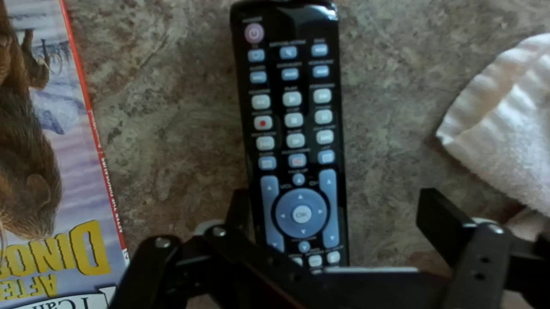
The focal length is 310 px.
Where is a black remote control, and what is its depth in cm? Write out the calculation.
Position in the image: (285, 30)
Endpoints: (243, 136), (342, 131)
Apparent span = √((342 - 243)² + (136 - 131)²) = 99 px
True span ≈ 4.4 cm
Depth = focal length · true span / apparent span = 310 · 4.4 / 99 = 13.8 cm
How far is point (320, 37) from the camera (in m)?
0.128
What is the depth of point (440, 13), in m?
0.159
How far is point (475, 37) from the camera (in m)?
0.162
